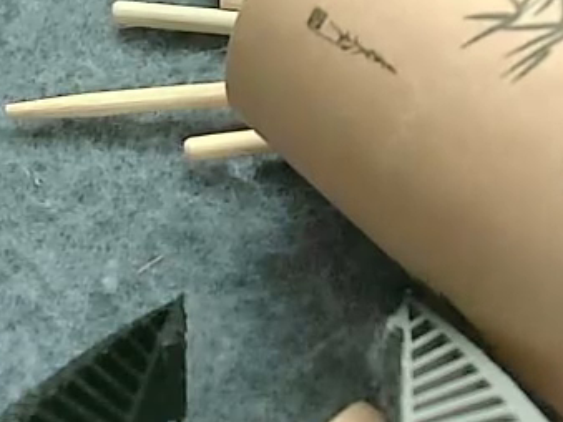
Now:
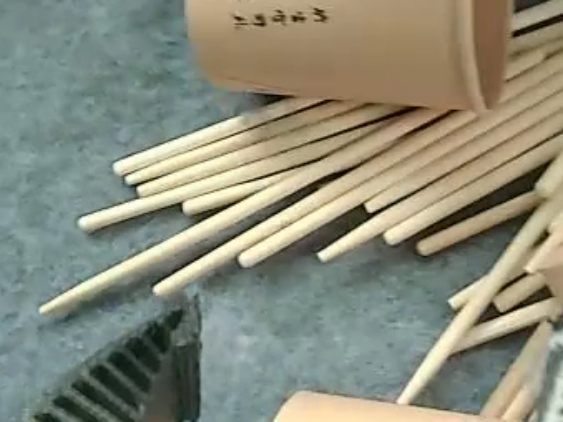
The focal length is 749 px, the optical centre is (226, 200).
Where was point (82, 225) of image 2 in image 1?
[113, 14]
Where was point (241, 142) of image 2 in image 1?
out of view
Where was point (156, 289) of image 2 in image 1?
[189, 146]
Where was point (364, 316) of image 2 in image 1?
hidden
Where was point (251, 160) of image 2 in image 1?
hidden
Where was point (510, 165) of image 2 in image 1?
out of view
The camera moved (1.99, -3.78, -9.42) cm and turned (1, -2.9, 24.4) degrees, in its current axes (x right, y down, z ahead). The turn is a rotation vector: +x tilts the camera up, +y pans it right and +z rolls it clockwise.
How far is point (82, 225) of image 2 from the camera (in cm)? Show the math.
Match in image 1: (113, 14)
Lens distortion: small
With the camera's turn undone = (113, 14) rotated by (-1, 2.9, -24.4) degrees = (88, 84)
Parallax in y = 84 - 225 = -141 px
Pixels from centre = 84 - 200 = -116 px
Depth = (focal length * move down - pixels from centre * move ahead) / parallax = (749 * (-3.78) - (-116) * (-9.42)) / (-141) = (-2831.22 - 1092.72) / (-141) = -3923.94 / (-141) = 27.8 cm
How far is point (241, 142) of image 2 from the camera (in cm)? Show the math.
Match in image 1: out of view, so can't triangulate
Depth by eye ≈ 26.4 cm
